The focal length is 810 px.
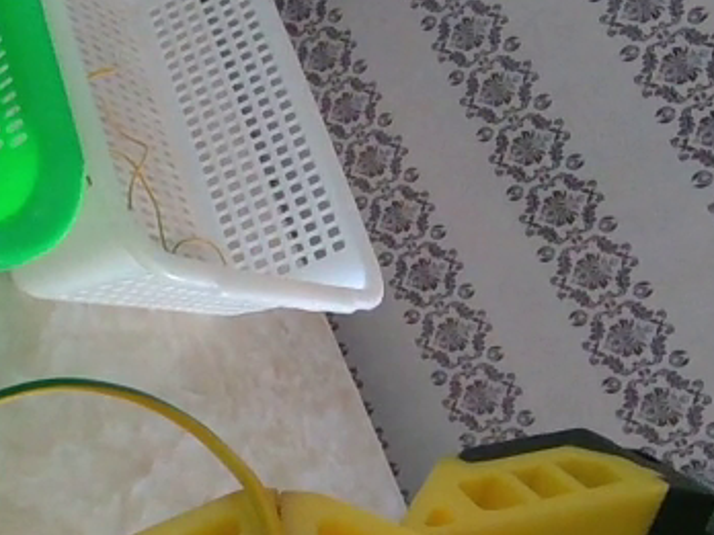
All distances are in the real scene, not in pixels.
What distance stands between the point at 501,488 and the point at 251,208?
1.422ft

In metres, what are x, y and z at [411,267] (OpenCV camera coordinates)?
(0.048, 0.000, 0.754)

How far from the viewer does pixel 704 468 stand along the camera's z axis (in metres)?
0.66

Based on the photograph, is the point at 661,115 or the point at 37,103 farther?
the point at 661,115

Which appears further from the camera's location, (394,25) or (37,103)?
(394,25)

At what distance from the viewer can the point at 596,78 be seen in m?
0.69

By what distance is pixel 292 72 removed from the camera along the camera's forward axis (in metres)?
0.58

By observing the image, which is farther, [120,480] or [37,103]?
[120,480]

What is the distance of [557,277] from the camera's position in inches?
27.69

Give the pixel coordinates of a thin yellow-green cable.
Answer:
(46, 386)

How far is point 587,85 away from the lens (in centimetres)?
69.4

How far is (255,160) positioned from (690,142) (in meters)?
0.35

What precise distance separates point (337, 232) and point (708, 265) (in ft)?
1.00

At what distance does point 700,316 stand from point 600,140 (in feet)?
0.53

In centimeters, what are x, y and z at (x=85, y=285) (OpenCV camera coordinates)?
(-13.0, 0.9, 37.7)

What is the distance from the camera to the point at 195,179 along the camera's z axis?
57.8 cm

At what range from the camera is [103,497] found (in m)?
0.39

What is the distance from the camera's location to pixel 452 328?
2.423 ft
